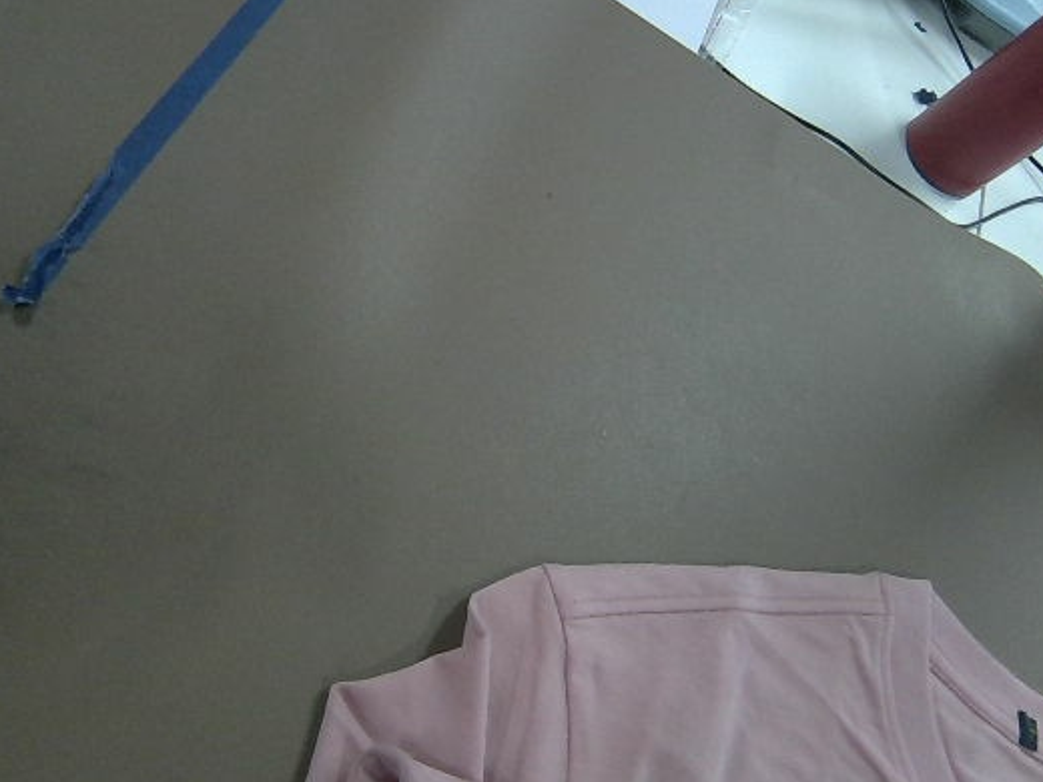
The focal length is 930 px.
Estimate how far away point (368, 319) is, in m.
0.293
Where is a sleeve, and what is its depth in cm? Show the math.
Position in the image: (450, 744)
Edges: (325, 712), (565, 707)
Span in pixels = sqrt((565 - 325)^2 + (712 - 707)^2) = 240 px
Physical span ≈ 6.9 cm
Depth = focal length * physical span / span in pixels = 930 * 6.9 / 240 = 26.7 cm
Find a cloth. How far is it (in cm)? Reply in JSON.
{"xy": [616, 708], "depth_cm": 27.3}
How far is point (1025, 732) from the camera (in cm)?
32.9
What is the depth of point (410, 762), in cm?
23.6
